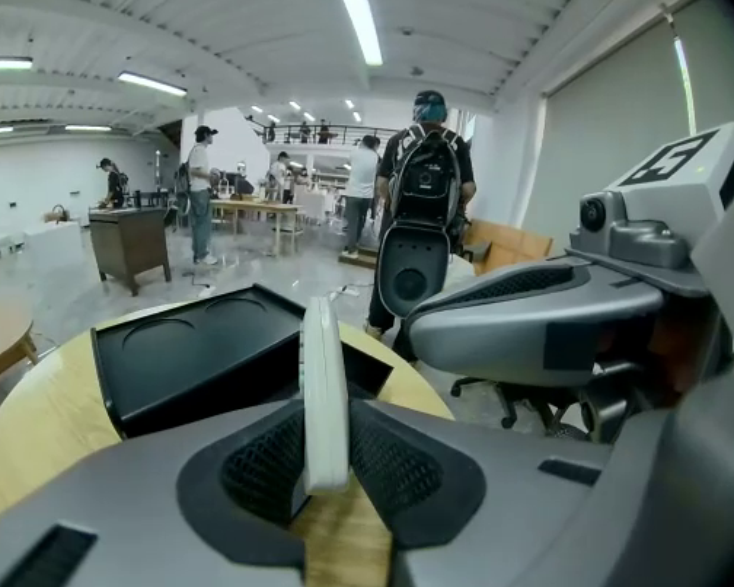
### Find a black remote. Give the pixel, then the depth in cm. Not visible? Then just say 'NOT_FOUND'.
NOT_FOUND

### Can you see a black container? (yes/no)
Yes

### Tell me how much more distant the spot at [490, 185] is than the remote located at [322, 388]. Not visible? Then just say 'NOT_FOUND'.
280.5 centimeters

